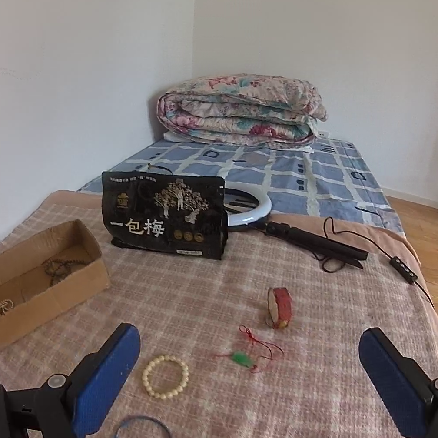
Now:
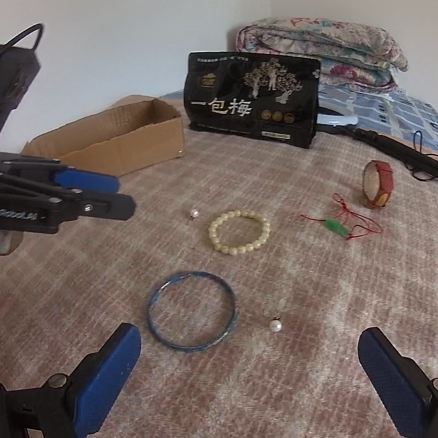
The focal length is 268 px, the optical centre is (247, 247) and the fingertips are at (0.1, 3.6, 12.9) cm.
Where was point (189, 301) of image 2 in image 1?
out of view
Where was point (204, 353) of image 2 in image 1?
out of view
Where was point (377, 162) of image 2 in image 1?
[277, 290]
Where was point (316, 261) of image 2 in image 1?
[227, 396]
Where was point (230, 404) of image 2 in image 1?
out of view
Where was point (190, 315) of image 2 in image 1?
out of view
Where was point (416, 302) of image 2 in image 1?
[311, 415]
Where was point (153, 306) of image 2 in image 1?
out of view
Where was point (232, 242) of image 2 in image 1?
[162, 387]
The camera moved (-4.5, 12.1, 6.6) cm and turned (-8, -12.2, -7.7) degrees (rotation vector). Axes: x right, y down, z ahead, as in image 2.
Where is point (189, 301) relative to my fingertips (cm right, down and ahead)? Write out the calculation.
Match in image 1: out of view, so can't triangulate
Depth ~ 20.5 cm
Right of the camera ~ -4.5 cm
Down from the camera ~ 4.3 cm
Offset = (right, down, depth) - fingertips = (-4.5, 4.3, 20.5) - (0.1, 3.6, 12.9) = (-4.6, 0.7, 7.6) cm
If I closed now, would that point be between the fingertips? no
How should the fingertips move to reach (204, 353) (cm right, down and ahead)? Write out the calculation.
Match in image 1: out of view, so can't triangulate
Depth ~ 17.5 cm
Right of the camera ~ -3.0 cm
Down from the camera ~ 7.4 cm
Offset = (right, down, depth) - fingertips = (-3.0, 7.4, 17.5) - (0.1, 3.6, 12.9) = (-3.1, 3.8, 4.6) cm
If I closed now, would that point be between the fingertips? no
